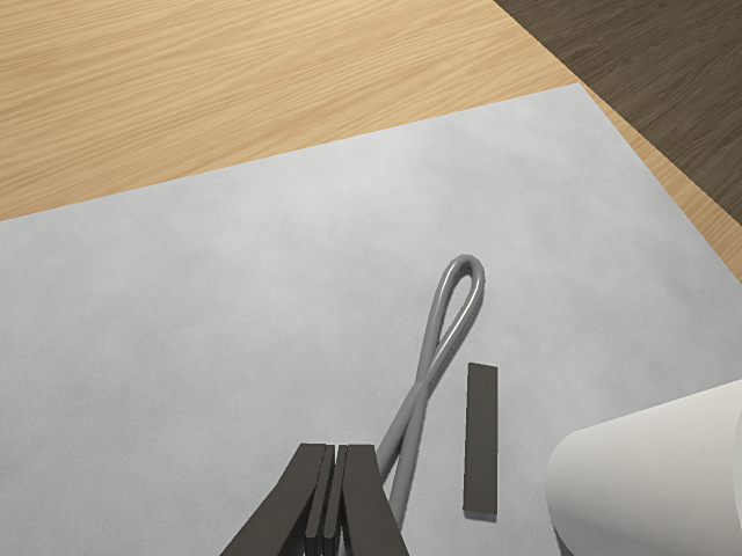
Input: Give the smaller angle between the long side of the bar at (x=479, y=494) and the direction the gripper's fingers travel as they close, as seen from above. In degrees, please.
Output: Roughly 83 deg
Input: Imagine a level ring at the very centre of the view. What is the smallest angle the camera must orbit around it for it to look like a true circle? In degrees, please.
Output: Roughly 25 deg
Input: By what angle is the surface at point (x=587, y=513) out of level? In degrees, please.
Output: Roughly 83 deg
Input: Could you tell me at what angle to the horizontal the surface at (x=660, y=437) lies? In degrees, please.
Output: Roughly 83 deg
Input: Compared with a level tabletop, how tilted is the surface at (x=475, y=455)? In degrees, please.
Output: Roughly 0 deg
